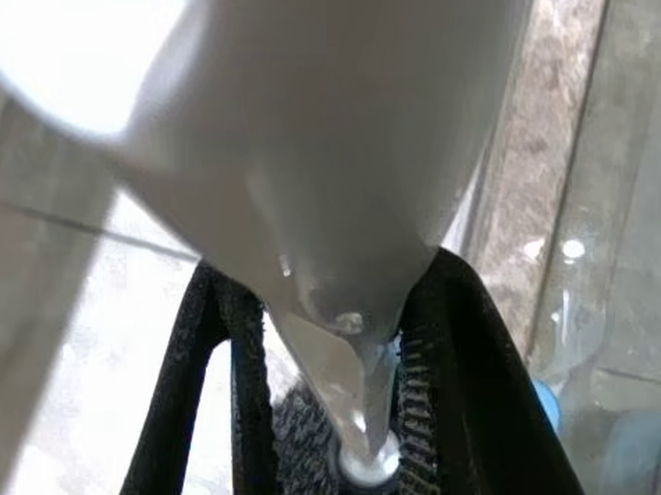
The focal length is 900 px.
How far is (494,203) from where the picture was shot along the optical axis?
1.723ft

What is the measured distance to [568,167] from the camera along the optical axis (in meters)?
0.53

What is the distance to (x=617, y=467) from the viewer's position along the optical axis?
1.735 ft

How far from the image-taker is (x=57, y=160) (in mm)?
575

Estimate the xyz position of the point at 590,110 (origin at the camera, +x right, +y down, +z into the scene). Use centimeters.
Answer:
(14.7, -7.9, 54.2)

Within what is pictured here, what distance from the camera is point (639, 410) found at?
1.761 ft

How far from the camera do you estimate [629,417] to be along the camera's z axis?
0.54 meters

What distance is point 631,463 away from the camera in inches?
20.85

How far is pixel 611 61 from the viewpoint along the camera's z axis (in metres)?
0.55

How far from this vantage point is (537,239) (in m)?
0.52
